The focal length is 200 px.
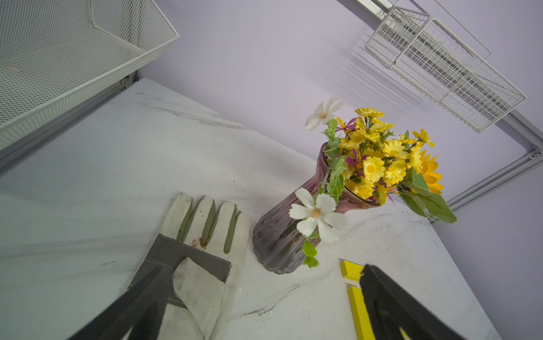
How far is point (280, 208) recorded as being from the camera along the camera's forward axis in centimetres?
32.9

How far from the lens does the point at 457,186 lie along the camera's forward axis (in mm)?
753

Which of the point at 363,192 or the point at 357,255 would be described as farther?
the point at 357,255

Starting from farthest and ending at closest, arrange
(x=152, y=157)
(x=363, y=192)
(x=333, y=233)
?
(x=152, y=157) > (x=363, y=192) > (x=333, y=233)

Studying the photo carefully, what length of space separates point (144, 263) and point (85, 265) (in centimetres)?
6.3

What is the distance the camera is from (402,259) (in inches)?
22.20

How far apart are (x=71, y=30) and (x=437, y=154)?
0.946 m

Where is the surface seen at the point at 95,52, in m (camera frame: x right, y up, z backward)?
(-0.268, 0.167, -0.291)

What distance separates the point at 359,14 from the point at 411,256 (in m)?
0.623

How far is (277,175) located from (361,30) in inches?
14.87

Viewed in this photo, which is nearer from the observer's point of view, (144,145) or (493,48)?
(144,145)

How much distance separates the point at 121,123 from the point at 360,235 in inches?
24.39

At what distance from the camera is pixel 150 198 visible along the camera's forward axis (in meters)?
0.330

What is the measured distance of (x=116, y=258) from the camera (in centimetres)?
25.9

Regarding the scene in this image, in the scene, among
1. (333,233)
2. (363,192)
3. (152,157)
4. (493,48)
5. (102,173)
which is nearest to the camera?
(333,233)

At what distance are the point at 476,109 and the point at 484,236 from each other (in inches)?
17.74

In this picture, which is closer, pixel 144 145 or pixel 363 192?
pixel 363 192

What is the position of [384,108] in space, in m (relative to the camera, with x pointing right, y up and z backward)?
(0.326, 0.166, -0.570)

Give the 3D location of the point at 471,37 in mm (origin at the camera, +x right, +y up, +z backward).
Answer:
(441, 274, -435)

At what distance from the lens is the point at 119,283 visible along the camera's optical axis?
0.805ft

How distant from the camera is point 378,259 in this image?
1.684 ft

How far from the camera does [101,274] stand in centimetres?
24.3

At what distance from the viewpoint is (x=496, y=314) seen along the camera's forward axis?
0.612 meters
